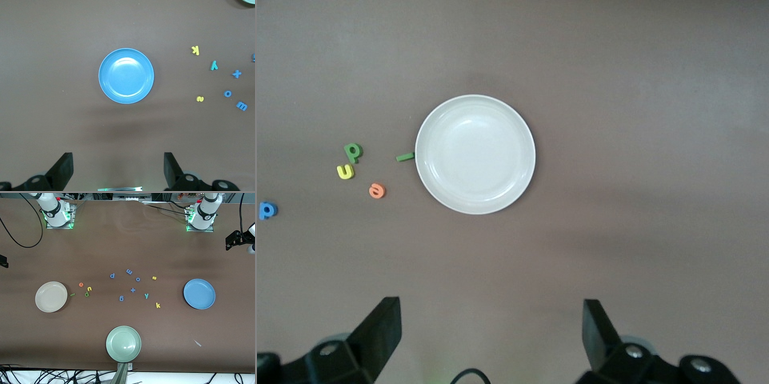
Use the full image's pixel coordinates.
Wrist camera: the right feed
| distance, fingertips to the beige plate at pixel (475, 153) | 39.1 centimeters |
